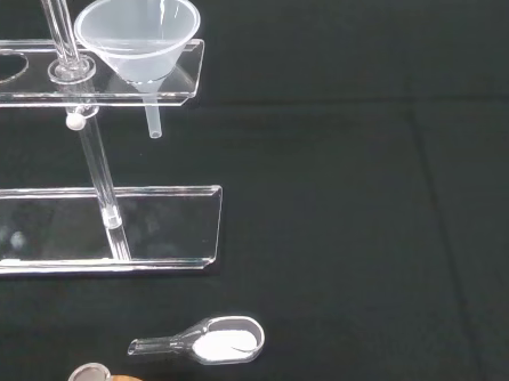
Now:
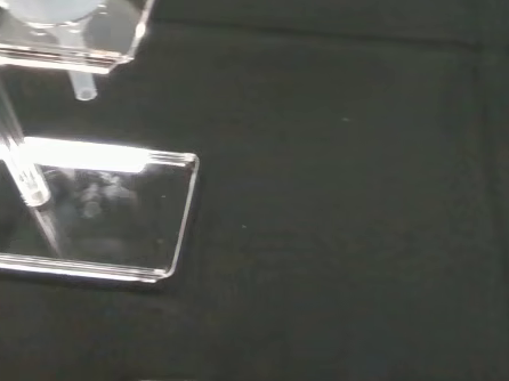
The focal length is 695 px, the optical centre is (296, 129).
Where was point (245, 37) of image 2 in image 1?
[243, 109]
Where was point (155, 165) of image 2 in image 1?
[192, 197]
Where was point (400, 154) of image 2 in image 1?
[363, 174]
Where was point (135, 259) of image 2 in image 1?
[187, 254]
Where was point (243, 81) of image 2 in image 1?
[246, 138]
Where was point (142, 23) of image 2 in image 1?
[198, 77]
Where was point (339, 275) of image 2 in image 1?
[330, 252]
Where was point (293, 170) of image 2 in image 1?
[289, 191]
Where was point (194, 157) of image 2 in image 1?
[219, 188]
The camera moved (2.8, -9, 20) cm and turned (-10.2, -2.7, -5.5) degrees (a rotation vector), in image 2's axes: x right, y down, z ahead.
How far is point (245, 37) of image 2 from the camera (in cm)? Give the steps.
Match in image 1: (243, 109)
Lens distortion: small
Corrected for the turn = (243, 109) rotated by (10.2, 2.7, 5.5) degrees = (283, -20)
Parallax in y = -20 - 37 = -57 px
Pixels from centre = -20 - 129 = -149 px
Depth = (focal length * move down - pixels from centre * move ahead) / parallax = (695 * (-9) - (-149) * 20) / (-57) = (-6255 - (-2980)) / (-57) = -3275 / (-57) = 57.5 cm
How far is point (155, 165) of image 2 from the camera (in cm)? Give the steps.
Match in image 1: (192, 197)
Lens distortion: small
Corrected for the turn = (192, 197) rotated by (10.2, 2.7, 5.5) degrees = (225, 64)
Parallax in y = 64 - 165 = -101 px
Pixels from centre = 64 - 129 = -65 px
Depth = (focal length * move down - pixels from centre * move ahead) / parallax = (695 * (-9) - (-65) * 20) / (-101) = (-6255 - (-1300)) / (-101) = -4955 / (-101) = 49.1 cm
